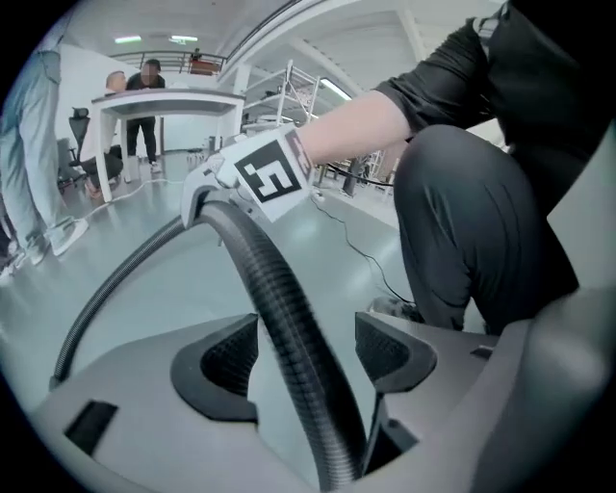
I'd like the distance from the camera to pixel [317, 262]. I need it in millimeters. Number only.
566
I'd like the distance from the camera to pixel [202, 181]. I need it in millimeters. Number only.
148
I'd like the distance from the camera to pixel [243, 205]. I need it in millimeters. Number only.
183
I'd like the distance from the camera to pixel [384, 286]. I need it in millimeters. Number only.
531
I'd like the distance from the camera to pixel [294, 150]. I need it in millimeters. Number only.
121
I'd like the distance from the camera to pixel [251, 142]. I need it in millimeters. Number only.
104
